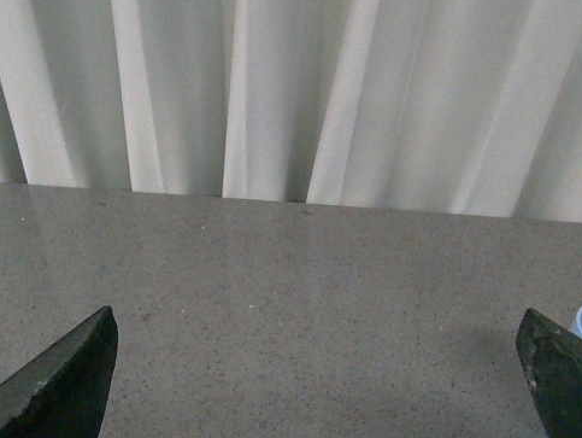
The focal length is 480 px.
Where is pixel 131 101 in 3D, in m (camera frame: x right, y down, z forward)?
(-0.203, -0.149, 0.605)

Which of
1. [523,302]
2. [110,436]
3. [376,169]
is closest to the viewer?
[110,436]

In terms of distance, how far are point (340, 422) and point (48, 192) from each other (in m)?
0.54

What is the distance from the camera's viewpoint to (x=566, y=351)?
85 mm

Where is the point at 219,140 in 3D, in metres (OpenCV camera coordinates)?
(-0.099, -0.109, 0.667)

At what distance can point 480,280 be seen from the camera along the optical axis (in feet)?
1.82

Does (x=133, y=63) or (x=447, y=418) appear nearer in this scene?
(x=447, y=418)

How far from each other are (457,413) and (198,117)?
1.539 ft

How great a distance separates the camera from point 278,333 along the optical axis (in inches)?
18.30

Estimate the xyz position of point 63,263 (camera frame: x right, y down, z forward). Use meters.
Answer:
(-0.263, 0.051, 0.542)

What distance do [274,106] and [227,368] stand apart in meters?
0.33

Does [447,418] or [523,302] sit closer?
[447,418]

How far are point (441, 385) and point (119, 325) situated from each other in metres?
0.30

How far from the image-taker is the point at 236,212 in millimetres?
668

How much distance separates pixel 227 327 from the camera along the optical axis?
1.532 ft

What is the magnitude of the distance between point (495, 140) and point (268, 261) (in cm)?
32.9

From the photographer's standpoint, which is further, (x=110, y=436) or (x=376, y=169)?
(x=376, y=169)

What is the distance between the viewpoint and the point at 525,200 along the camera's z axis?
693 mm

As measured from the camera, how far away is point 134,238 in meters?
0.59

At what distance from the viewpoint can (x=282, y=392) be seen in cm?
40.4

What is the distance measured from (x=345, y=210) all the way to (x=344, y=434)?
1.189 ft

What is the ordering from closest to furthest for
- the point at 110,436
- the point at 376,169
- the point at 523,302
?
the point at 110,436 < the point at 523,302 < the point at 376,169

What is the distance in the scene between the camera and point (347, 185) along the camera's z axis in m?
0.67
